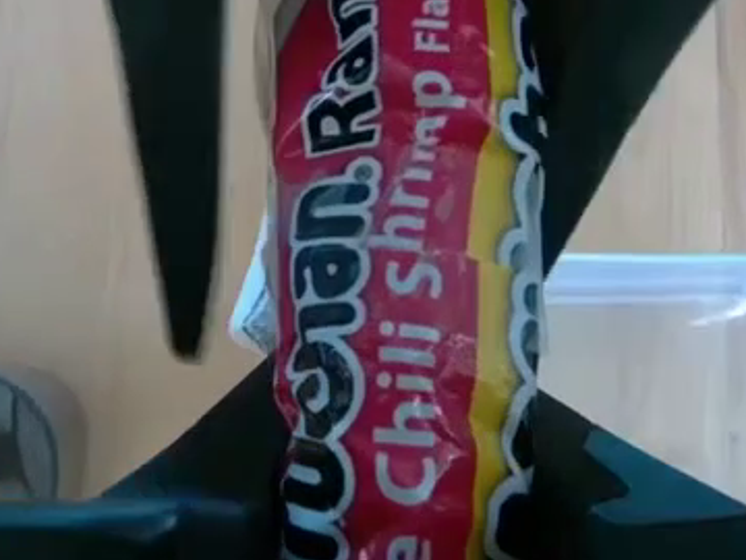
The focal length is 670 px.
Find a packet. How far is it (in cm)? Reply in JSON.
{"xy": [398, 77], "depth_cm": 7.3}
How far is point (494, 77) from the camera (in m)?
0.075
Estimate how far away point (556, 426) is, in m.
0.074
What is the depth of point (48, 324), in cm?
23.2
